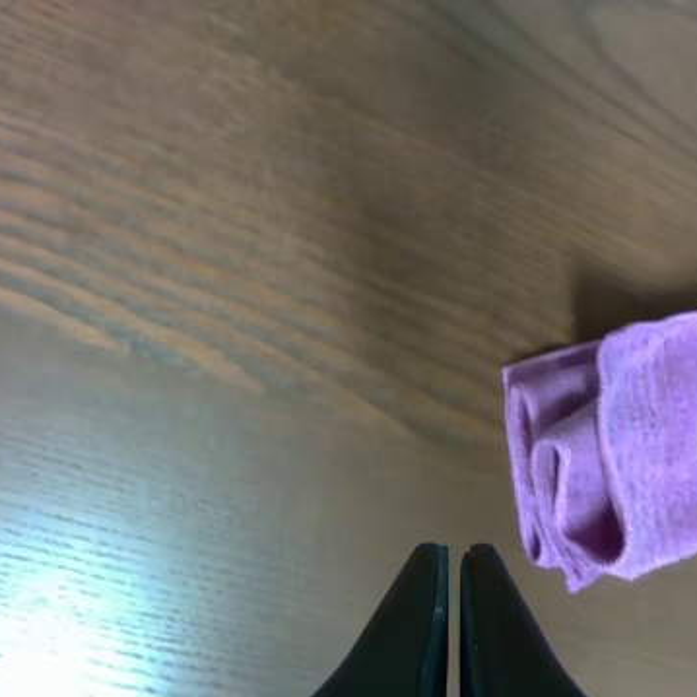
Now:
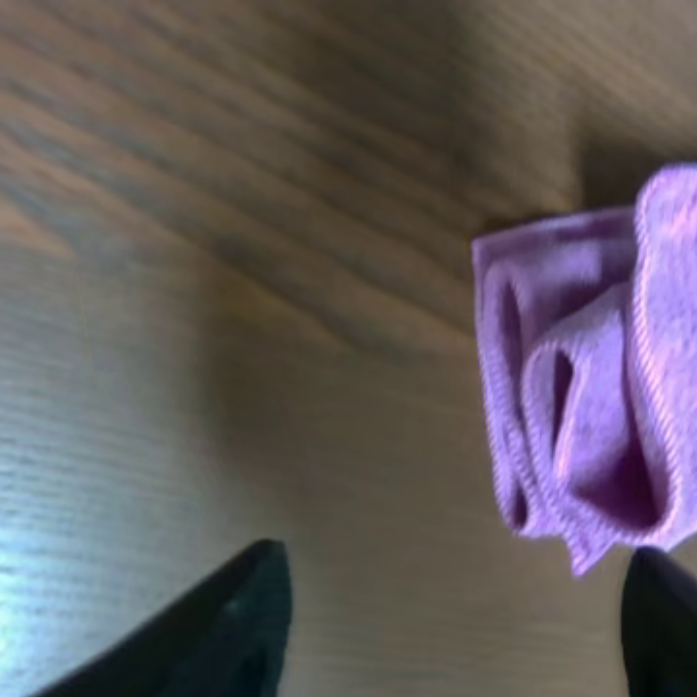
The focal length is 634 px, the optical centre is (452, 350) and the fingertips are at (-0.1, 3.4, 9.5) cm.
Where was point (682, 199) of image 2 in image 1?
[635, 342]
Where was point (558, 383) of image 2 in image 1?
[555, 464]
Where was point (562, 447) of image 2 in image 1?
[558, 506]
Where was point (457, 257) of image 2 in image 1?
[493, 378]
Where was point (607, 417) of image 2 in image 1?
[593, 486]
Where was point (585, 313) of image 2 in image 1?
[572, 418]
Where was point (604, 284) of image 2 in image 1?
[588, 397]
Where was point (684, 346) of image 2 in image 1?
[645, 438]
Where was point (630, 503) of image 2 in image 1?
[607, 545]
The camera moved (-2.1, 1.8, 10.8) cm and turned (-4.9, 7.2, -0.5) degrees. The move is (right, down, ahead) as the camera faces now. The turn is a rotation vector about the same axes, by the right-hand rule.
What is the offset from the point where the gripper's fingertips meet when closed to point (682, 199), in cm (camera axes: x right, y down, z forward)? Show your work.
Match in image 1: (635, 342)
Lens distortion: small
With the camera's turn undone = (635, 342) rotated by (4.9, -7.2, 0.5) degrees = (552, 290)
Shift in x = 552 - 682 = -130 px
Pixels from centre = 552 - 452 = 100 px
Depth = (focal length × move right - pixels from centre × move ahead) / shift = (634 × (-2.1) - 100 × 10.8) / (-130) = (-1331.4 - 1080) / (-130) = -2411.4 / (-130) = 18.5 cm
Right of the camera = (x - centre x) × depth / focal length = (682 - 452) × 18.5 / 634 = 6.7 cm
Down from the camera = (y - centre y) × depth / focal length = (199 - 350) × 18.5 / 634 = -4.4 cm
Offset = (right, down, depth) - fingertips = (6.7, -4.4, 18.5) - (-0.1, 3.4, 9.5) = (6.8, -7.8, 9.0) cm
Is that point where the fingertips would close? no
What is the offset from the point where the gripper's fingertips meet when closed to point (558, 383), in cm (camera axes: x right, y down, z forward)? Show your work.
Match in image 1: (555, 464)
Lens distortion: small
With the camera's turn undone = (555, 464) rotated by (4.9, -7.2, 0.5) degrees = (473, 408)
Shift in x = 473 - 558 = -85 px
Pixels from centre = 473 - 452 = 21 px
Depth = (focal length × move right - pixels from centre × move ahead) / shift = (634 × (-2.1) - 21 × 10.8) / (-85) = (-1331.4 - 226.8) / (-85) = -1558.2 / (-85) = 18.3 cm
Right of the camera = (x - centre x) × depth / focal length = (558 - 452) × 18.3 / 634 = 3.1 cm
Down from the camera = (y - centre y) × depth / focal length = (383 - 350) × 18.3 / 634 = 1.0 cm
Offset = (right, down, depth) - fingertips = (3.1, 1.0, 18.3) - (-0.1, 3.4, 9.5) = (3.2, -2.4, 8.8) cm
Is that point where the fingertips would close? no
